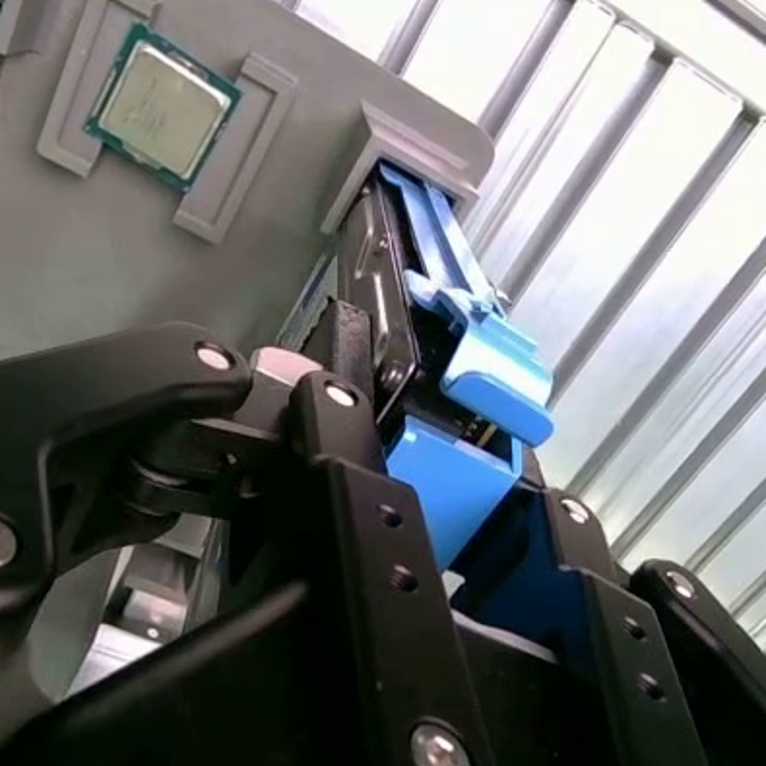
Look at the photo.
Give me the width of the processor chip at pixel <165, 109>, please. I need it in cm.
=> 3.6 cm, roughly.
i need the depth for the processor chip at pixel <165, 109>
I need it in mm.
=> 240 mm.
